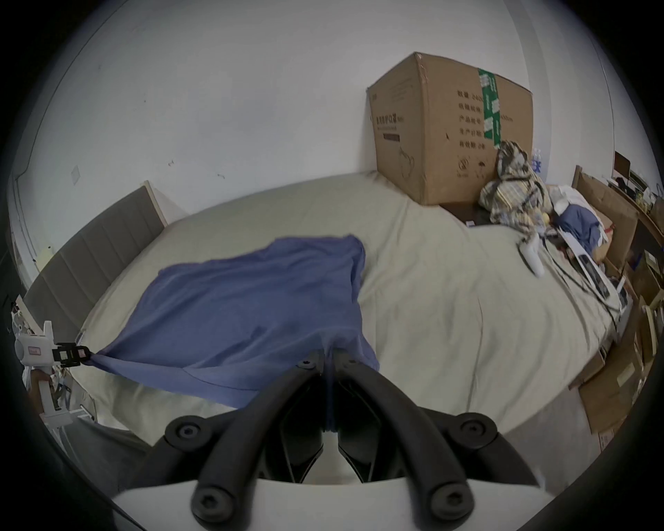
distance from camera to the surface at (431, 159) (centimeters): 48.2
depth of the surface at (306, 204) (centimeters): 71.4
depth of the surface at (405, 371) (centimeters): 21.5
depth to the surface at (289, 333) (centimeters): 26.2
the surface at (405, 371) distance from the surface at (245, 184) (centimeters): 120.6
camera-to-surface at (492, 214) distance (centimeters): 43.2
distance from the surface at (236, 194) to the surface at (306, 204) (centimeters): 65.1
